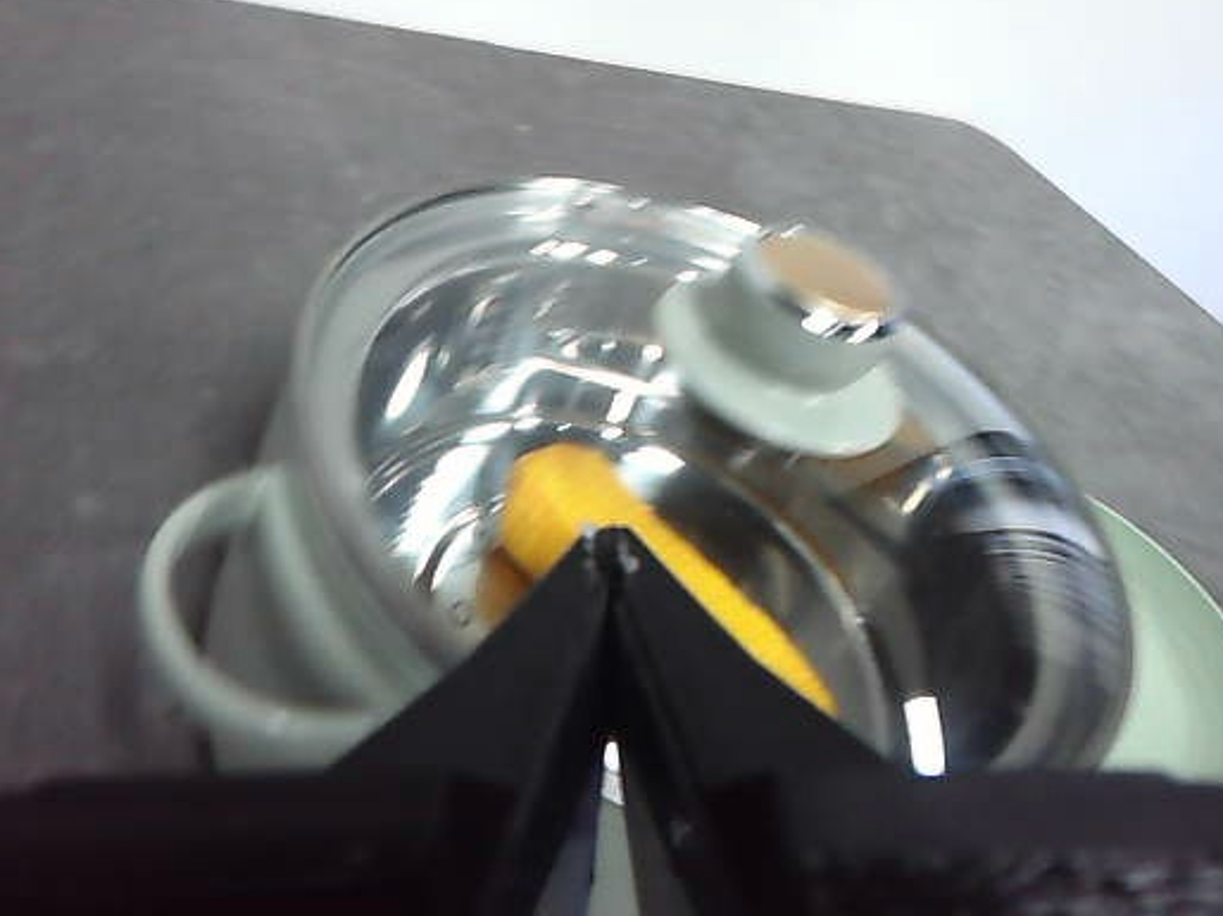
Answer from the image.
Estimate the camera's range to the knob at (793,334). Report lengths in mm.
259 millimeters

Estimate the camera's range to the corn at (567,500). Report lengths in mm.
338 millimeters

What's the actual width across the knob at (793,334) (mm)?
56 millimeters

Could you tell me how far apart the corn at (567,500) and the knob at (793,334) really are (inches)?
4.4 inches

